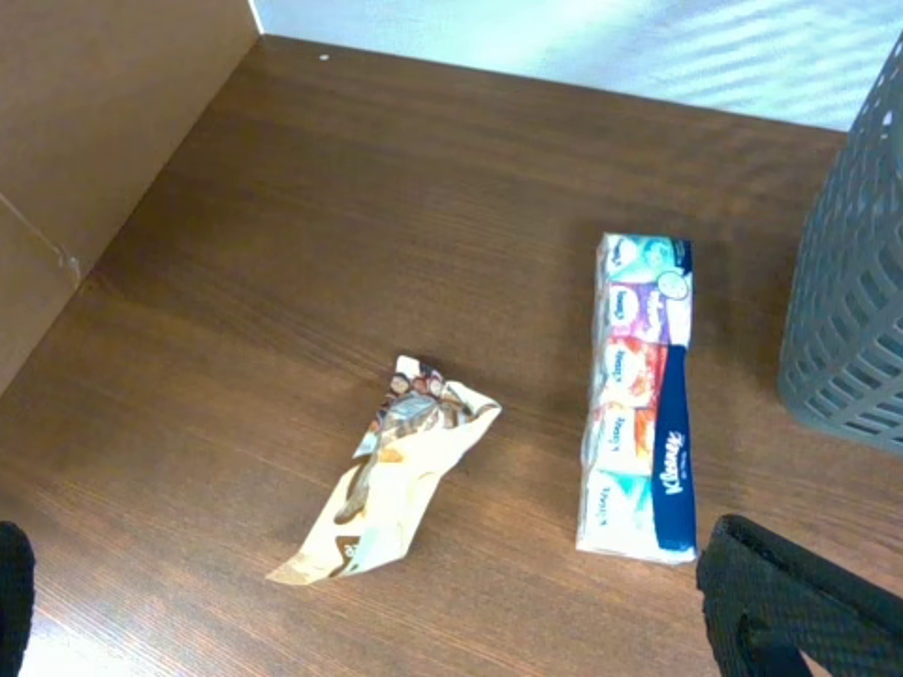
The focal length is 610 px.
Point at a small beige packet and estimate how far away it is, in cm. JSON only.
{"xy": [435, 416], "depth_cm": 48.0}
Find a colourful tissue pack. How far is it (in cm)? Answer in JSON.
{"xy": [640, 501], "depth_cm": 42.9}
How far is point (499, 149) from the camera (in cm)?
67.1
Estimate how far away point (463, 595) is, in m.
0.471
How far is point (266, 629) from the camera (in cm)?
47.9
